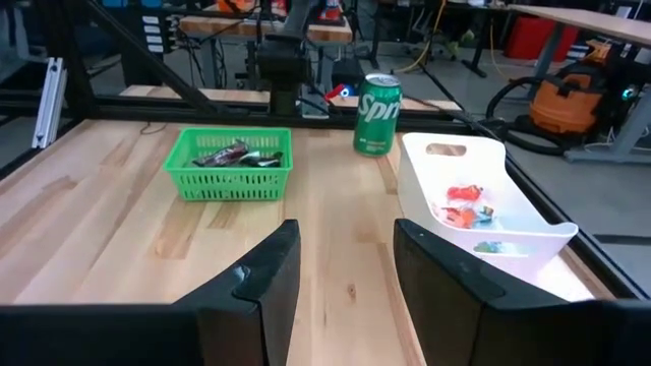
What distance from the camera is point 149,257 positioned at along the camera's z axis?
1.122 feet

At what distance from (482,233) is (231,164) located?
30.9cm

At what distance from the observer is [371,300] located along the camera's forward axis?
318 millimetres

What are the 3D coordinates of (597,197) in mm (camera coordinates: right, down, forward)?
(1646, 106, 1965)

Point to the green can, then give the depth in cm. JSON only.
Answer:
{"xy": [378, 115], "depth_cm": 50.0}

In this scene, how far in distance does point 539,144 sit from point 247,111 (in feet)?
8.532

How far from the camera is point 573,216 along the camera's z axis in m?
1.806

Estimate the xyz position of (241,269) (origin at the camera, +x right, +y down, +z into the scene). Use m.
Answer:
(-0.017, 0.019, 0.070)

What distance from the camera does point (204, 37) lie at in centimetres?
150.2

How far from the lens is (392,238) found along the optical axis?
0.391 meters

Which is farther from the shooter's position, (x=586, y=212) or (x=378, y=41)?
(x=378, y=41)

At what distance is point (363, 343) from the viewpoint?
28.2 cm

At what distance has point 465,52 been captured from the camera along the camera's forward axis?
4.384 m

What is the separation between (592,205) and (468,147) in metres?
1.986

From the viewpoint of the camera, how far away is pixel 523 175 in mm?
498

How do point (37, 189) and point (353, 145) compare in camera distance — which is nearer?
point (37, 189)

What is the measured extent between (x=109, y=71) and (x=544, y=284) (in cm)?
368.3

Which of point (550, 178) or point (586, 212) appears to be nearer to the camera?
point (586, 212)
